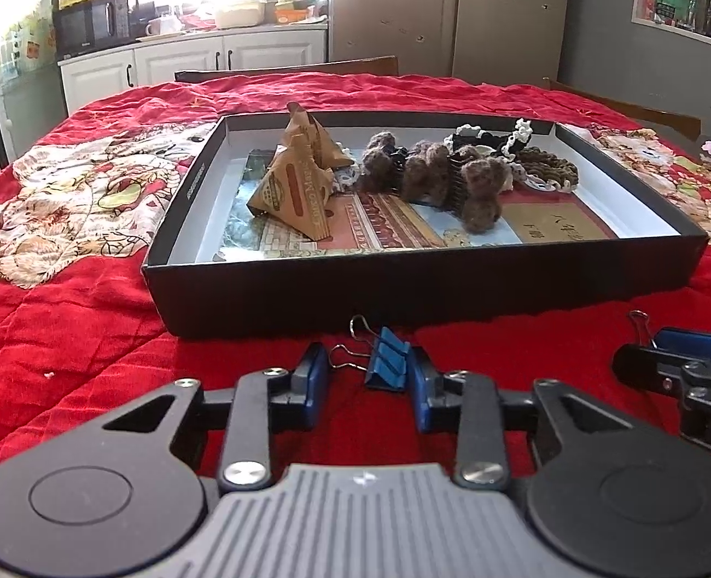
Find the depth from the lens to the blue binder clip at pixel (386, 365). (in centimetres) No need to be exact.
15

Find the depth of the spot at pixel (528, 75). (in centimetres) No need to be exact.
133

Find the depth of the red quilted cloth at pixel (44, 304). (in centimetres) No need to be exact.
19

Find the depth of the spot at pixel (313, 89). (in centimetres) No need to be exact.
52

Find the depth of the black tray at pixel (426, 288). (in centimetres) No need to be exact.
17

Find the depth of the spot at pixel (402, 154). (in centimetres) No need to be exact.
27

